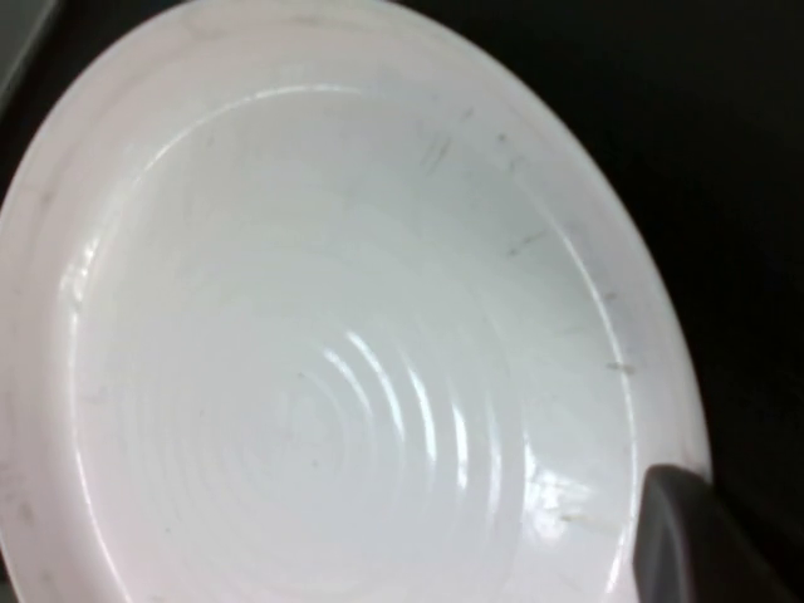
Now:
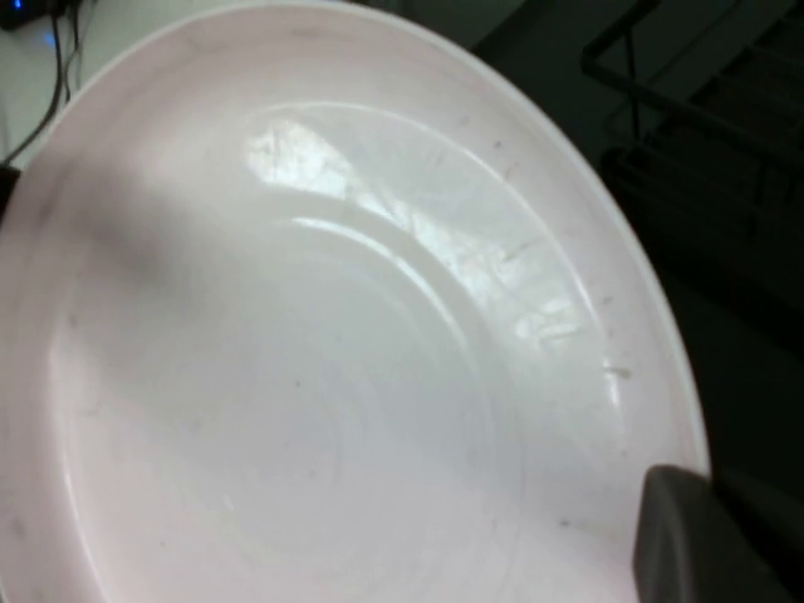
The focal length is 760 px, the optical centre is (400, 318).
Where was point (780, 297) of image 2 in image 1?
out of view
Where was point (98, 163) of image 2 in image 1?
out of view
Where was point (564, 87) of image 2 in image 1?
out of view
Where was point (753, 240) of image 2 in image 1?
out of view
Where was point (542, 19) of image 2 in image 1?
out of view
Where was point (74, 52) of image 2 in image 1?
out of view
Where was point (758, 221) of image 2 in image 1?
out of view
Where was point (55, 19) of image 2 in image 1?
out of view
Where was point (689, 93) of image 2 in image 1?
out of view
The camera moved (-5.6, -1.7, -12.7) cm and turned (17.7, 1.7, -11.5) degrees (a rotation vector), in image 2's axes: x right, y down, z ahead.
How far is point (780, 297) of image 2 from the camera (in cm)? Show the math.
Same point in image 1: out of view, so can't triangulate
Estimated depth ≈ 42.7 cm
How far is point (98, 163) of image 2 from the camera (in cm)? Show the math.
Same point in image 1: out of view, so can't triangulate
Estimated depth ≈ 17.9 cm
